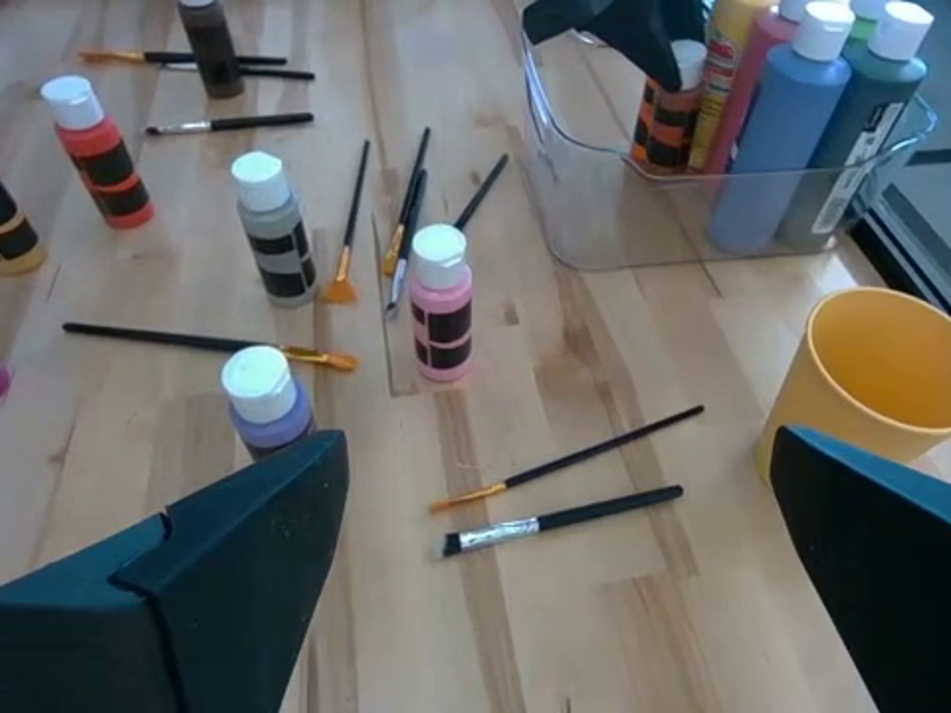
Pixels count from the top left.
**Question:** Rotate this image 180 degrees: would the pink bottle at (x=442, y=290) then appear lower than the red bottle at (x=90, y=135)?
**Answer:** no

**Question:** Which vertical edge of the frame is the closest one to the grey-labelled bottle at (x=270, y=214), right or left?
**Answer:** left

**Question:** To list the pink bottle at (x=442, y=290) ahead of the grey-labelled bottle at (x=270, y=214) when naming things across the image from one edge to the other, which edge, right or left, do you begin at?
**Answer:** right

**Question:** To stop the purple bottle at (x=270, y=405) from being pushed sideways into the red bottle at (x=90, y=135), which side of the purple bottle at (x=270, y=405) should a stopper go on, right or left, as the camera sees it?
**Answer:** left

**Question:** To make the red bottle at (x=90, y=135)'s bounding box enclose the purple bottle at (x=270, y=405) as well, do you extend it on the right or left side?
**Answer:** right

